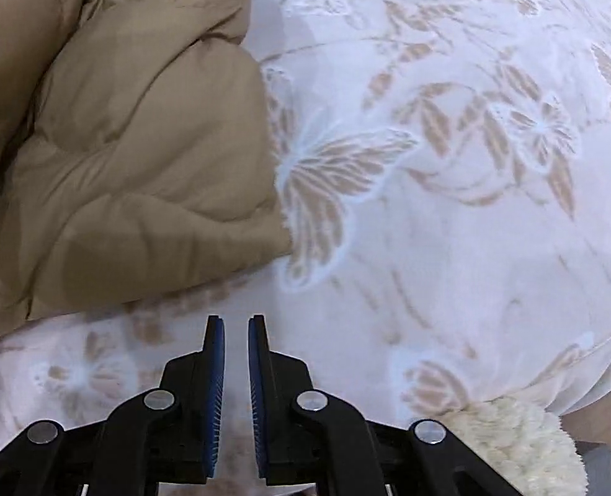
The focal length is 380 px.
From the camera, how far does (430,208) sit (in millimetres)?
184

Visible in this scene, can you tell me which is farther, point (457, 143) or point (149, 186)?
point (457, 143)

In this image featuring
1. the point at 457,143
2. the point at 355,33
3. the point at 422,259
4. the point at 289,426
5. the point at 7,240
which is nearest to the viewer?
the point at 289,426

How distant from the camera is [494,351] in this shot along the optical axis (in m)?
0.16

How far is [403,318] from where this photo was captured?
0.549 feet

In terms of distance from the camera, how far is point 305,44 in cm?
23.5

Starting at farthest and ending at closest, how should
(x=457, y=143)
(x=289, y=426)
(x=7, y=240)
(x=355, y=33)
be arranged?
(x=355, y=33) > (x=457, y=143) > (x=7, y=240) > (x=289, y=426)

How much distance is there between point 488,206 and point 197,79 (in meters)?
0.15

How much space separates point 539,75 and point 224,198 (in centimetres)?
23.7

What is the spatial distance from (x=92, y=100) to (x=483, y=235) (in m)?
0.19

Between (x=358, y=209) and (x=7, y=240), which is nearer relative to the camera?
(x=7, y=240)

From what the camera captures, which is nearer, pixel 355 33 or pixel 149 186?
pixel 149 186

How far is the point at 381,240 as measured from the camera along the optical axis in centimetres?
18.0

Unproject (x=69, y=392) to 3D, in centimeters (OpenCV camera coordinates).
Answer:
(-12.0, 7.9, 16.2)

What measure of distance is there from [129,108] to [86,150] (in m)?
0.03

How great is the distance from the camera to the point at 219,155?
14.6 centimetres

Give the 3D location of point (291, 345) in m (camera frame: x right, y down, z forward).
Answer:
(-0.005, 0.044, 0.167)

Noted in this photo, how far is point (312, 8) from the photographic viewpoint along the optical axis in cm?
25.1

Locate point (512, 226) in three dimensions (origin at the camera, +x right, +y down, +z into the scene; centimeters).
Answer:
(10.9, -0.9, 17.8)

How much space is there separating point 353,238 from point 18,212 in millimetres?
154

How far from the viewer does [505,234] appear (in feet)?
0.58

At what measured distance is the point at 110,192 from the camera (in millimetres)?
135

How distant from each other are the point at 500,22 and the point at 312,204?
0.23m
